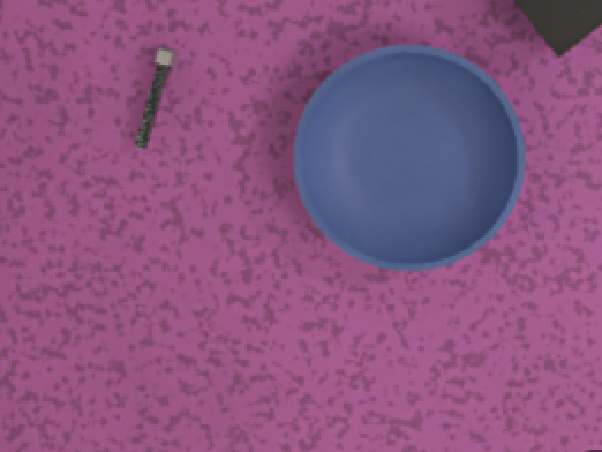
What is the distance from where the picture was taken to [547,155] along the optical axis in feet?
1.462

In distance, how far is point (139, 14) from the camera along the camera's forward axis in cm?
44.9

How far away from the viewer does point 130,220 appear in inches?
18.66

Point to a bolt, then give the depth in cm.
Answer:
(155, 93), 45.1 cm

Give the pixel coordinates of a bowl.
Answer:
[409,157]

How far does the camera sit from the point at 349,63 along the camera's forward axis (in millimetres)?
424
